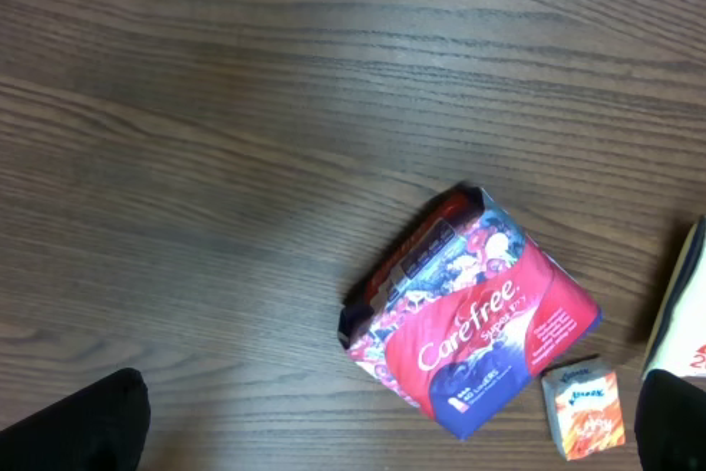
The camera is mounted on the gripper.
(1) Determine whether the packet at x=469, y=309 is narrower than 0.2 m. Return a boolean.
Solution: true
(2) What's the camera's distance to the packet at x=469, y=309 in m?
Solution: 0.270 m
